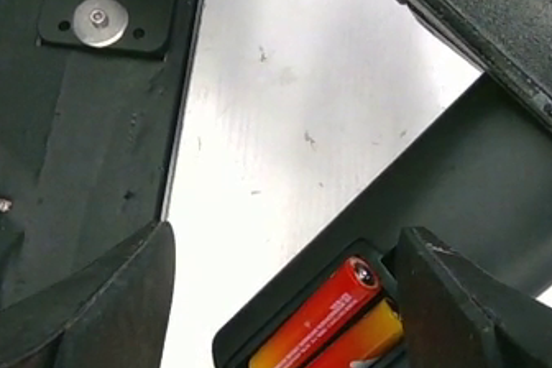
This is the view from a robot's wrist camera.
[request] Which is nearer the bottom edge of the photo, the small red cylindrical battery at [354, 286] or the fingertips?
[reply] the small red cylindrical battery at [354, 286]
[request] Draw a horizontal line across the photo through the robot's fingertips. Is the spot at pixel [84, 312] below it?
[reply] yes
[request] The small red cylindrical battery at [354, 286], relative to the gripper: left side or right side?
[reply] right
